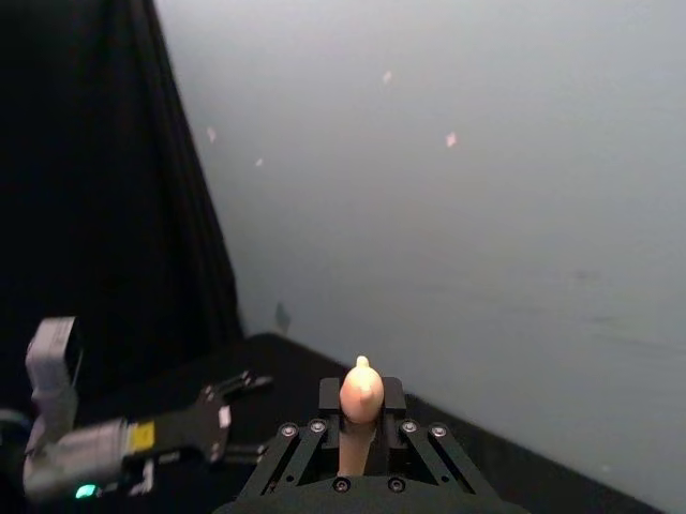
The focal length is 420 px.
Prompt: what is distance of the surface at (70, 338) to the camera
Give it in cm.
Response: 31.3 centimeters

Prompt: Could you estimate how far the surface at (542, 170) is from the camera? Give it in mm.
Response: 386 millimeters

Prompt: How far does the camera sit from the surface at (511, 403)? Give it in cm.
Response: 49.0 centimeters

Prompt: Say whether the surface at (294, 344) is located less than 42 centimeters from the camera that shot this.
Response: no

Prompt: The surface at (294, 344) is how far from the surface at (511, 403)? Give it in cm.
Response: 47.9 centimeters

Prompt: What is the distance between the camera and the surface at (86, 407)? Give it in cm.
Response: 78.0 centimeters

